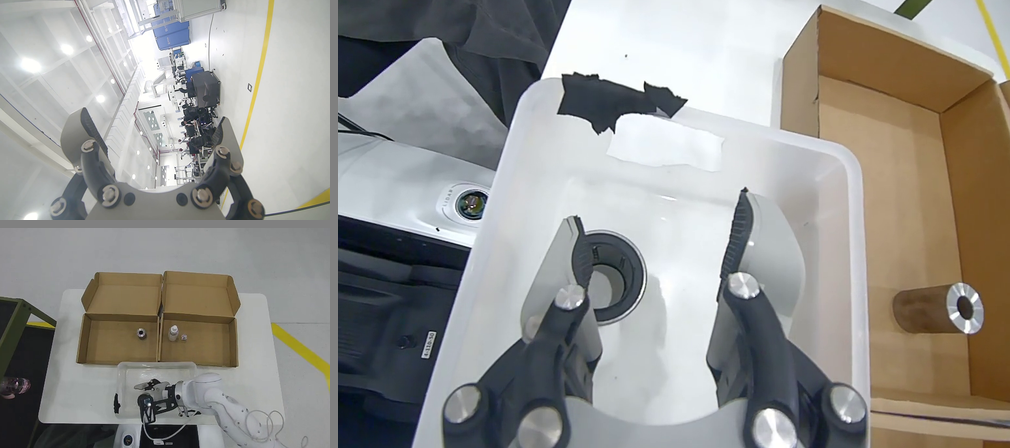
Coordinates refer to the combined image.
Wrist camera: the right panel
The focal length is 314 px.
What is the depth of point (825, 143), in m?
0.191
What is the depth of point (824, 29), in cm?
29.2
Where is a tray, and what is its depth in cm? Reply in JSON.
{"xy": [525, 114], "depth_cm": 16.1}
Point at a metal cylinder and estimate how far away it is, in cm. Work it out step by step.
Pixel: (938, 310)
Endpoints: (938, 286), (938, 333)
Apparent span = 333 - 286 = 47 px
Real span ≈ 3.7 cm
Distance from the camera = focal length × real span / apparent span = 314 × 3.7 / 47 = 24.7 cm
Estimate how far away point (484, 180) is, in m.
0.488
